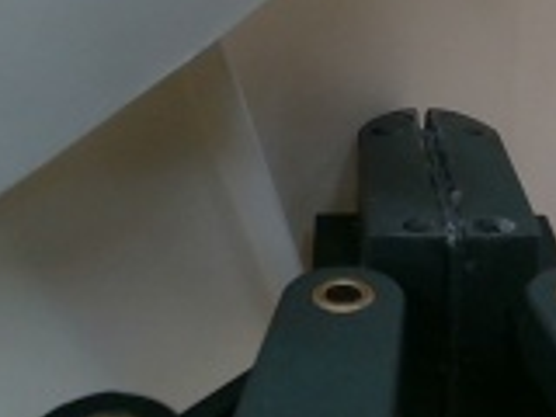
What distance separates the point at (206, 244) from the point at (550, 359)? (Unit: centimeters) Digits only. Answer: 3.9
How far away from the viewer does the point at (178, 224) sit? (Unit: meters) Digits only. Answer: 0.083
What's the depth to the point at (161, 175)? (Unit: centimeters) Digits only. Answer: 7.9
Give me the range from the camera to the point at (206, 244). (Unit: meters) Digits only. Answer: 0.086
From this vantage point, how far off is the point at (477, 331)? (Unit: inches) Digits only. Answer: 3.1
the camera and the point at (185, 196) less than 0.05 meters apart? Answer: no
